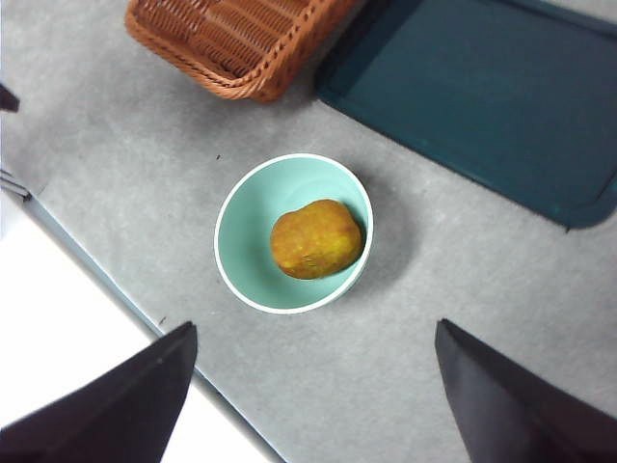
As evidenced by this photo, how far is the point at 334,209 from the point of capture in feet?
1.017

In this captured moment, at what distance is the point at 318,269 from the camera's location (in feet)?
1.016

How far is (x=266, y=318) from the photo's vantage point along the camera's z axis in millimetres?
354

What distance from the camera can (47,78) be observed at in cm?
52.8

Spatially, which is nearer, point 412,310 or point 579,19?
point 412,310

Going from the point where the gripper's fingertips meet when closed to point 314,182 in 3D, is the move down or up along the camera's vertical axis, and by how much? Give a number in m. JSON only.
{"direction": "up", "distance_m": 0.067}

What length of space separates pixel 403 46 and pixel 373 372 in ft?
0.915

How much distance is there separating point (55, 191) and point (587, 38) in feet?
1.701

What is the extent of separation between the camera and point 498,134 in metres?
0.337

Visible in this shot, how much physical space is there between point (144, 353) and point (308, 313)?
24.9 cm

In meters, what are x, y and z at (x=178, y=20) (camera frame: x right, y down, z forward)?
(-0.143, -0.219, 0.456)

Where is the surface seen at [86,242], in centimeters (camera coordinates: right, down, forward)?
(-22.8, 1.2, 43.4)

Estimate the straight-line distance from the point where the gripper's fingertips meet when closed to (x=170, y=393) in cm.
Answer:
4.2

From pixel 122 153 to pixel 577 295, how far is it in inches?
16.85

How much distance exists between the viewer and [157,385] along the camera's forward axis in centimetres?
9.7

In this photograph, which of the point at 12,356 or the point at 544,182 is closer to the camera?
the point at 544,182

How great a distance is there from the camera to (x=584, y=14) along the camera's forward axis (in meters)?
0.345

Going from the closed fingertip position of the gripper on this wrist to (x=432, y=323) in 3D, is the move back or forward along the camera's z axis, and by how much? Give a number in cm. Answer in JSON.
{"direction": "forward", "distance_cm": 19.1}

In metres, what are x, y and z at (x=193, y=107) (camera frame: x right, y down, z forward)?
(-0.125, -0.125, 0.445)

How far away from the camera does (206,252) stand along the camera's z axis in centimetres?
39.0

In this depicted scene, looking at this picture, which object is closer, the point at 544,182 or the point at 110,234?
the point at 544,182

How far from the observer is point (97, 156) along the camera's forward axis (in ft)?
1.524

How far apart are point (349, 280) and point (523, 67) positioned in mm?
225

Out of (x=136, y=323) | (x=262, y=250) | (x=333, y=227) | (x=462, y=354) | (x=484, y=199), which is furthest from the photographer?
(x=136, y=323)

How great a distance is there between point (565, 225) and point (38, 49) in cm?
62.5

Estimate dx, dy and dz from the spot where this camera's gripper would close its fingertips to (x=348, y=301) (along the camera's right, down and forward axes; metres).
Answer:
(0.024, 0.026, 0.215)

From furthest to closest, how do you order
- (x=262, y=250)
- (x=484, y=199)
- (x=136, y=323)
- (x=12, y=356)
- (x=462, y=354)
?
(x=12, y=356), (x=136, y=323), (x=262, y=250), (x=484, y=199), (x=462, y=354)
